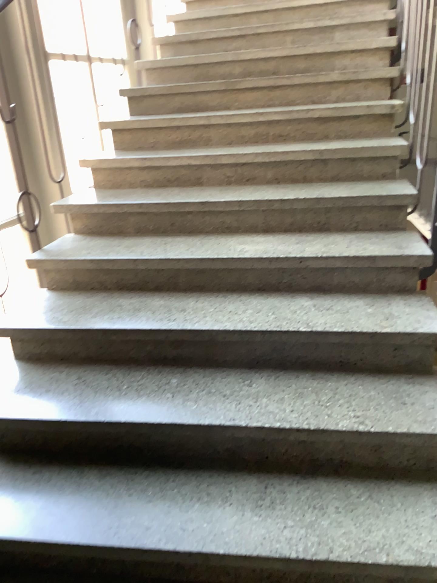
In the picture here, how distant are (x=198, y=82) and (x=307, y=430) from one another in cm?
211

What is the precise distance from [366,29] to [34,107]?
1941 mm

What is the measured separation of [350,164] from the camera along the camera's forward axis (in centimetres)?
211

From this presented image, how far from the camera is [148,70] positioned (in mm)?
2924

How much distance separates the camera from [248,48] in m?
2.97

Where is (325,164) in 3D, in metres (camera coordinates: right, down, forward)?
(0.48, -0.53, 2.13)

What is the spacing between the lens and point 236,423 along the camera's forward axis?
4.58ft

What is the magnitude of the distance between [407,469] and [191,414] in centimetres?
61

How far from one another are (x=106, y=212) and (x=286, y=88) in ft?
3.95

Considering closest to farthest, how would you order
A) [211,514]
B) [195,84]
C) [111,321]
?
[211,514]
[111,321]
[195,84]

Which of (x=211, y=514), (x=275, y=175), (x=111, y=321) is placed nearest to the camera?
(x=211, y=514)

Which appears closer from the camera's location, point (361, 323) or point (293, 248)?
point (361, 323)

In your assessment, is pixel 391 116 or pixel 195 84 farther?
pixel 195 84

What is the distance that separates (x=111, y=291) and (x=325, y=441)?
0.95 metres

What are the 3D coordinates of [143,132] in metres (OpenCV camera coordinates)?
(-0.38, -0.78, 2.47)

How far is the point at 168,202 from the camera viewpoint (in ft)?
6.91

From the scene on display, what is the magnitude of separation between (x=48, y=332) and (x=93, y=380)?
29 cm

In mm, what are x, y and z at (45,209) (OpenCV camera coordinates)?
(-827, -363, 2316)

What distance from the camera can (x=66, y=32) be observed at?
9.91 ft

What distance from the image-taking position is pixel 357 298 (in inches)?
64.0

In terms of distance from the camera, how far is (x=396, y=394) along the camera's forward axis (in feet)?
4.47

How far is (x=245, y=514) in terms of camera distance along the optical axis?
1186mm

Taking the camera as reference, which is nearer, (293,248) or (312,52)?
(293,248)
